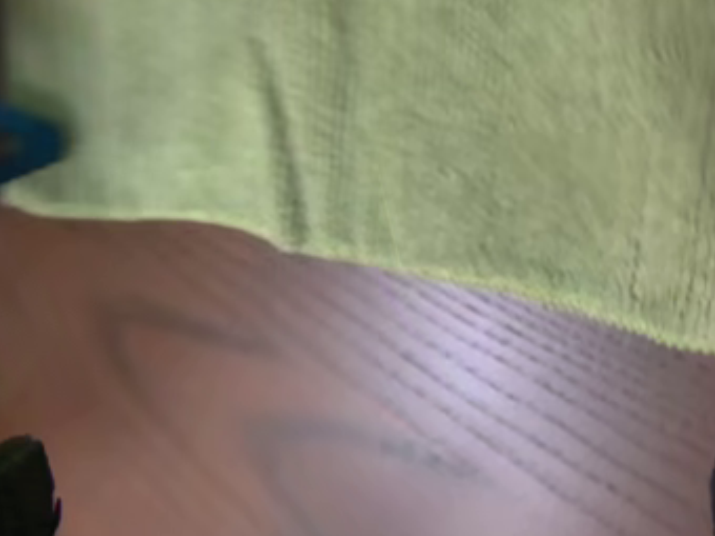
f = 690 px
fingertips to the green cloth at (x=423, y=66), forward component along the tool axis only, in inches?
Answer:
5
Right or left: which way to slide the gripper toward the green cloth at (x=423, y=66)?
Answer:
right
